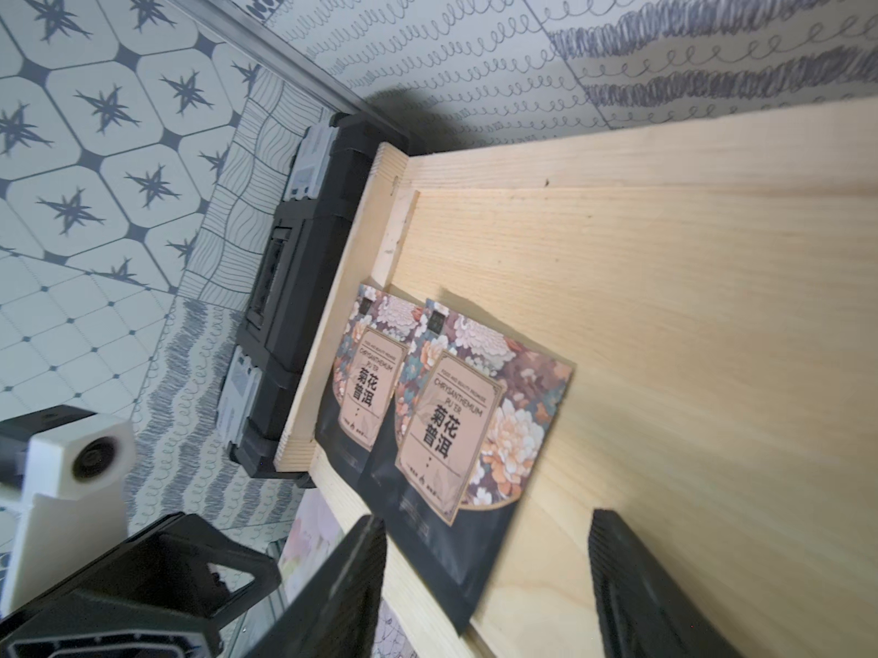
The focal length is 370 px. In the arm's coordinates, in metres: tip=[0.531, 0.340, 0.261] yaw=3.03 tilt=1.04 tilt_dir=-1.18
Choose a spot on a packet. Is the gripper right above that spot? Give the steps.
Packet: at (479, 391)
Going straight down, the gripper lands at: (533, 525)
Gap right in the image ≈ -0.019 m
Gap up in the image ≈ 0.040 m
Image right, in the arm's axes = (cos(yaw), sin(yaw)) = (cos(3.03), sin(3.03)) = (-0.994, 0.111)
Image up, in the arm's axes = (-sin(yaw), cos(yaw)) = (-0.111, -0.994)
Move = gap right · image right + gap up · image up = -0.019 · (-0.994, 0.111) + 0.040 · (-0.111, -0.994) = (0.014, -0.042) m
Goal = tip + move = (0.531, 0.340) + (0.014, -0.042) = (0.545, 0.298) m
Length of the move = √(0.014² + (-0.042)²) = 0.044 m
Lined up (within 0.02 m)? 0.044 ≥ 0.02, so no
